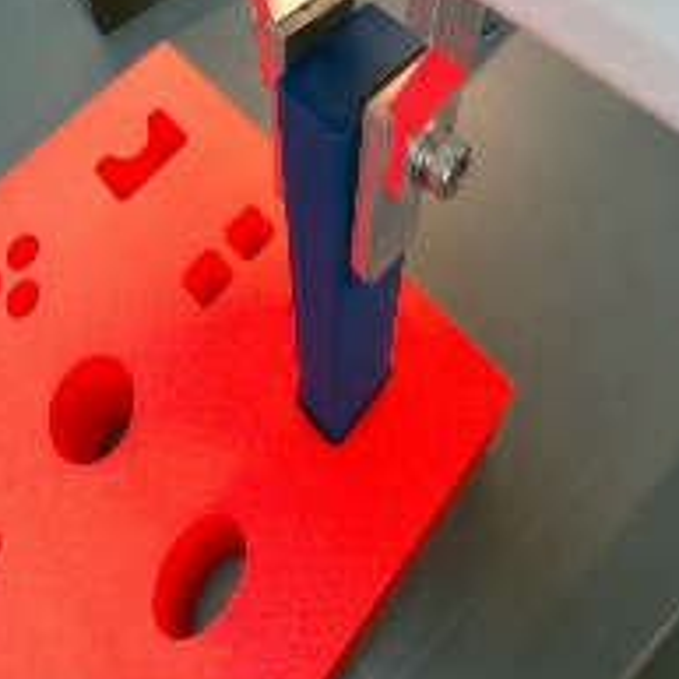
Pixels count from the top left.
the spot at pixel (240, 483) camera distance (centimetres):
20.4
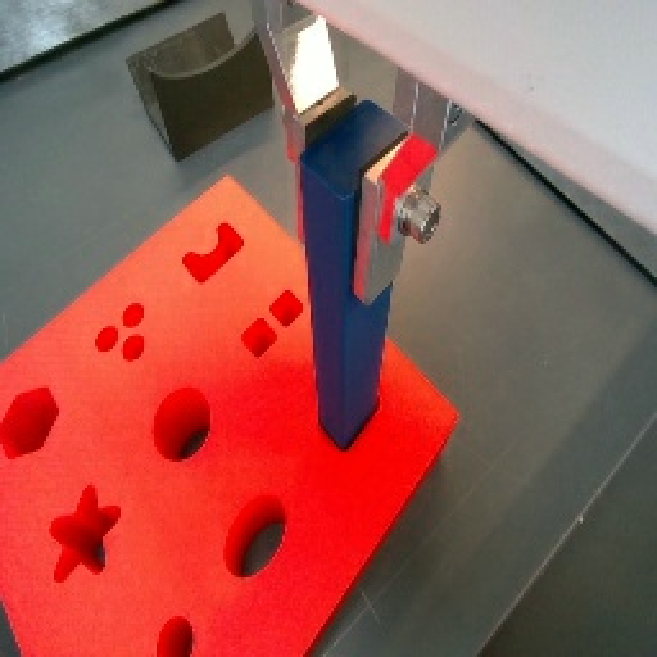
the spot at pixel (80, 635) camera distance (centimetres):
19.7
